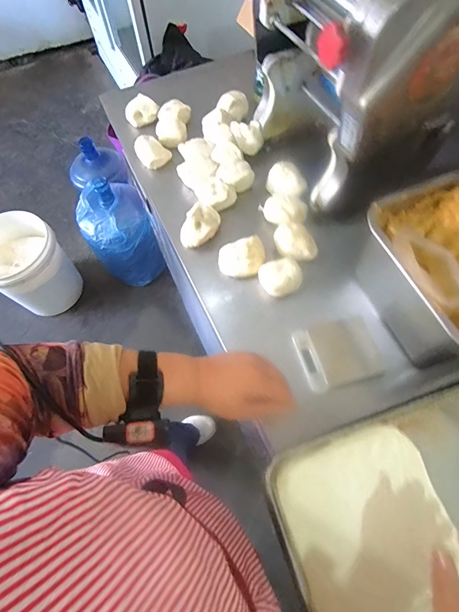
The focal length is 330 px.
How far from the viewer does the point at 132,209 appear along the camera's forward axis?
125.8cm

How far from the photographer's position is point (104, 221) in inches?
46.92

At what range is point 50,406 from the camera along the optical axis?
0.319 metres

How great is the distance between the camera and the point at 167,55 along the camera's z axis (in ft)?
4.142

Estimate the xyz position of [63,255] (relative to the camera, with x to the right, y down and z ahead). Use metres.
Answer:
(-0.634, -0.193, 1.266)

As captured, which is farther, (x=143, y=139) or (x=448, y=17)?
(x=143, y=139)

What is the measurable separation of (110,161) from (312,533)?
4.619 feet

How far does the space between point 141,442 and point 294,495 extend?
214mm

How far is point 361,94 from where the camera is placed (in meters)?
0.426

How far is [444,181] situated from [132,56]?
1.932 m

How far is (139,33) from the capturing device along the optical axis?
1.268 metres

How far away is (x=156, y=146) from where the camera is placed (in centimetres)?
70.6

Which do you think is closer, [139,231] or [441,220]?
[441,220]

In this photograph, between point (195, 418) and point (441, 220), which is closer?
point (441, 220)

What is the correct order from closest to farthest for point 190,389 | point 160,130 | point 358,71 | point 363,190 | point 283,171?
point 190,389, point 358,71, point 363,190, point 283,171, point 160,130

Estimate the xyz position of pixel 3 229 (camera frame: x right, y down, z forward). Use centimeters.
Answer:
(-84.7, -28.7, 124.7)

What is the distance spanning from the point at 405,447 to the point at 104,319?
1302mm

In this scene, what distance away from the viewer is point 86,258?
1.680 metres

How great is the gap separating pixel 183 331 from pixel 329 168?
91.8 cm

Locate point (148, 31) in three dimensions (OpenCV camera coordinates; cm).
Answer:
(-30.8, -104.4, 126.2)

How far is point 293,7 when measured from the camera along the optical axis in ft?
1.753

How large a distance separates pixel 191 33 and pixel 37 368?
1535mm

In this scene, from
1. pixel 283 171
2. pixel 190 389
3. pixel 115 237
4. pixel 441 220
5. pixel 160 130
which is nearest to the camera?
pixel 190 389
